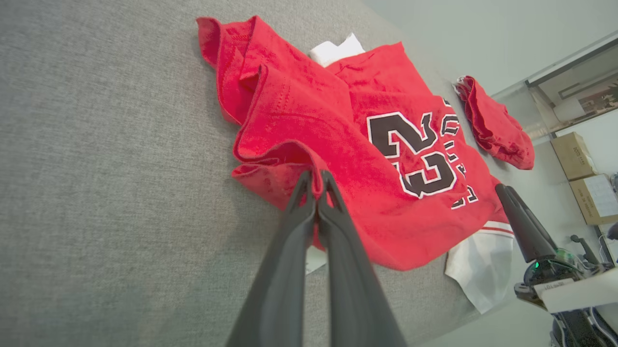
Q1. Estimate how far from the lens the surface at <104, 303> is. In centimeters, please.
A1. Around 10.6cm.

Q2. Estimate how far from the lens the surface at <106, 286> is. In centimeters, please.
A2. Around 10.8cm.

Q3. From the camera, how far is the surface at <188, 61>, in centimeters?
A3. Around 15.6cm.

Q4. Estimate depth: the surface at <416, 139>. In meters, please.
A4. Around 0.218m.

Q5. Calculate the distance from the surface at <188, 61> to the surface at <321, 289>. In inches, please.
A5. Around 7.2in.

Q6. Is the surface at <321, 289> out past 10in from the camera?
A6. Nope.

